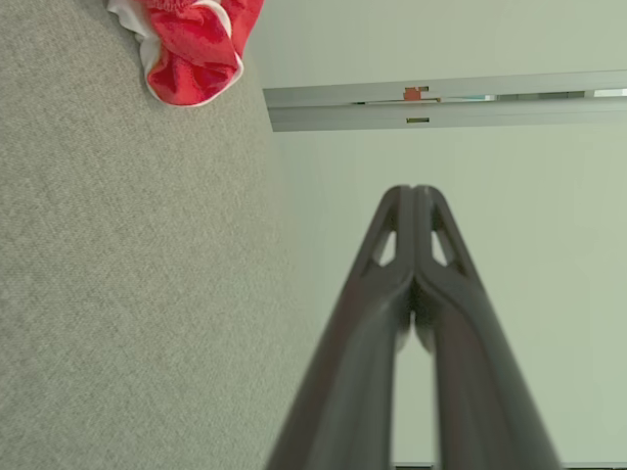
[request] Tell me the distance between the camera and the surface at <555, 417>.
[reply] 111.8 centimetres
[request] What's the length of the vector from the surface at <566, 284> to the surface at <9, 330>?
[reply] 90.5 centimetres
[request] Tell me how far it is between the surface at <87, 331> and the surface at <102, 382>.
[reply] 2.6 centimetres
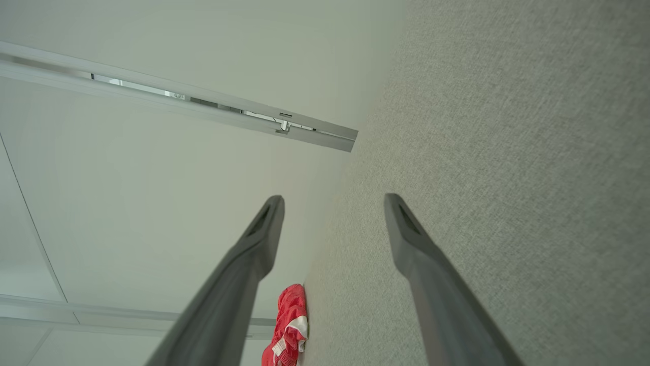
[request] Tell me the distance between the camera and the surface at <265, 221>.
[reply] 9.3 centimetres
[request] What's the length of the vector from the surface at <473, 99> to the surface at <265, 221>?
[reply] 18.4 centimetres
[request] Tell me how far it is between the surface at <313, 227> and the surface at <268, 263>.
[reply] 87.7 centimetres
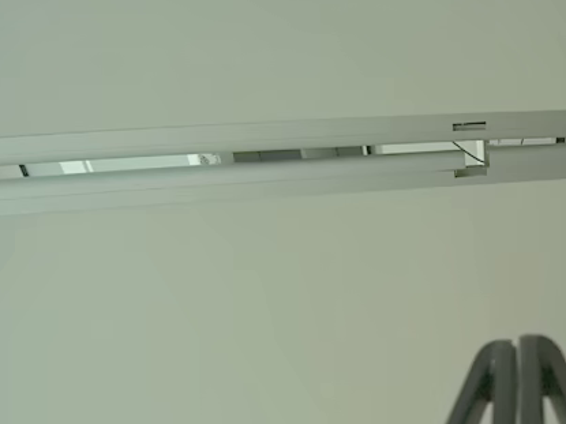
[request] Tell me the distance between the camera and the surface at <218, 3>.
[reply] 72.0 centimetres
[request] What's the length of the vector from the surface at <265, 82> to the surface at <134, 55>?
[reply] 12.7 centimetres
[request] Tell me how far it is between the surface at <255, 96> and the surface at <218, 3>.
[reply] 9.1 centimetres
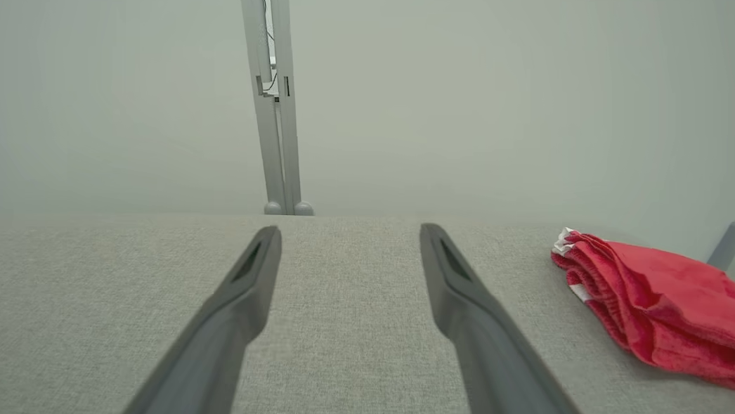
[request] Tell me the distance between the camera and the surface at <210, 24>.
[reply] 59.0 centimetres
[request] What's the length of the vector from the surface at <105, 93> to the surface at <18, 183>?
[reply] 35.8 centimetres
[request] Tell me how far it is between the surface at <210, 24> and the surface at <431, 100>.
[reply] 42.2 centimetres
